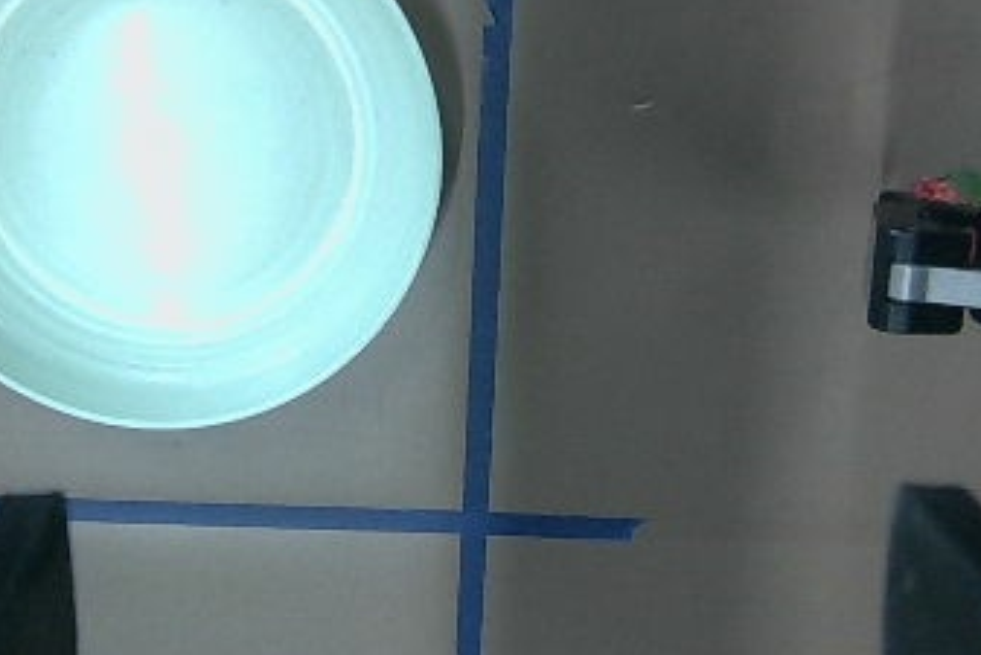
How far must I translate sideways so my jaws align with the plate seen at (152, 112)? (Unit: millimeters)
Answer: Left 97 millimeters
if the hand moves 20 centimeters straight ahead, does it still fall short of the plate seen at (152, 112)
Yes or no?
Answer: Yes
